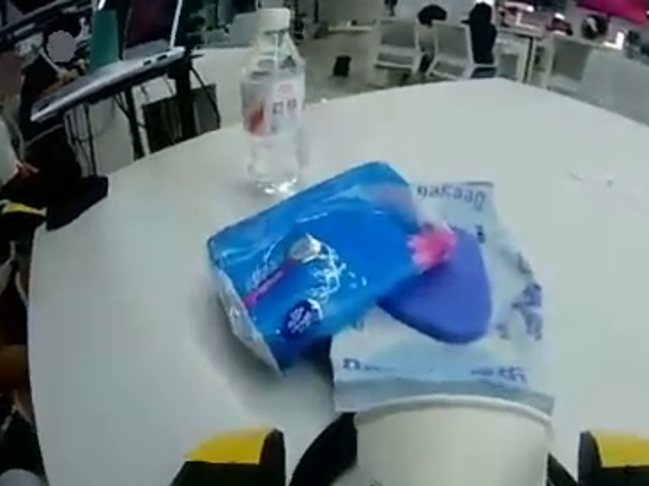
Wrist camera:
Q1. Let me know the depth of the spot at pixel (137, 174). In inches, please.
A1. 18.8 in.

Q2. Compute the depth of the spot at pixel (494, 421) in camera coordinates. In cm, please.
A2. 9.0 cm.

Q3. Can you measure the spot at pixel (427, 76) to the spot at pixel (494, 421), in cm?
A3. 344.0 cm.

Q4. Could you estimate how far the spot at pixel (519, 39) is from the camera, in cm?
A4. 301.5 cm.

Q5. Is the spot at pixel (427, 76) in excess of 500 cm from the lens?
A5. No.

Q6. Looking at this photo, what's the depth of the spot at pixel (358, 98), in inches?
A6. 27.9 in.

